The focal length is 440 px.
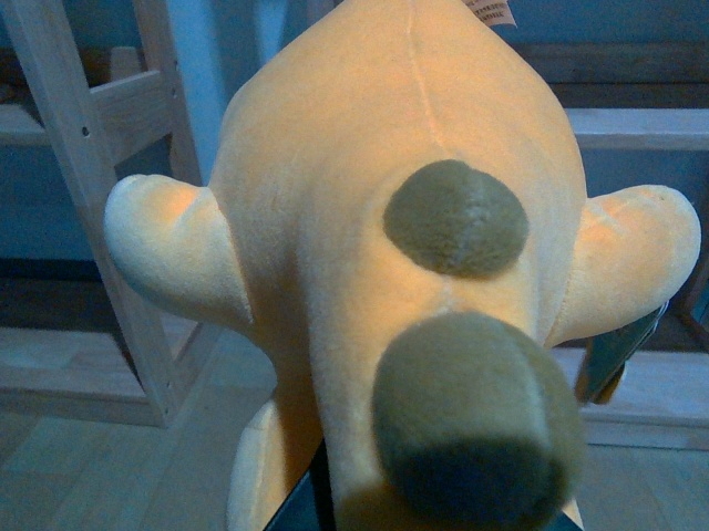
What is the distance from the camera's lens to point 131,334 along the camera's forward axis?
2.157ft

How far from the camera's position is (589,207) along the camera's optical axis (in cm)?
12.8

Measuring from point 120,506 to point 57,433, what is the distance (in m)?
0.198

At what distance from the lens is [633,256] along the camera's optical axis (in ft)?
0.397

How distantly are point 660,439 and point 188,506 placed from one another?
28.77 inches

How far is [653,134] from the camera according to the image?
466mm

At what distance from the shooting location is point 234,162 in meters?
0.113

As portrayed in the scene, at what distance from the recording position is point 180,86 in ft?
2.275

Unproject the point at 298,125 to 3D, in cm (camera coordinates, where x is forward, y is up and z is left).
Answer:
(9.8, 3.2, 1.3)

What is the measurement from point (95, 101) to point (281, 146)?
55.7cm

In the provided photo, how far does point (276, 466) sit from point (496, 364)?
7.6 centimetres

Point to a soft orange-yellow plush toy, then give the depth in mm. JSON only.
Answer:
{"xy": [366, 221], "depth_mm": 67}

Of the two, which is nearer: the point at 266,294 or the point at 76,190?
the point at 266,294

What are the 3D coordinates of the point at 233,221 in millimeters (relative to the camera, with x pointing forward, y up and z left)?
(112, 12, 31)

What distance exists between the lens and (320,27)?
0.118 m

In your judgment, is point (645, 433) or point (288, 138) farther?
point (645, 433)

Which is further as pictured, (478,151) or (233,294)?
(233,294)

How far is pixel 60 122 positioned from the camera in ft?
1.553
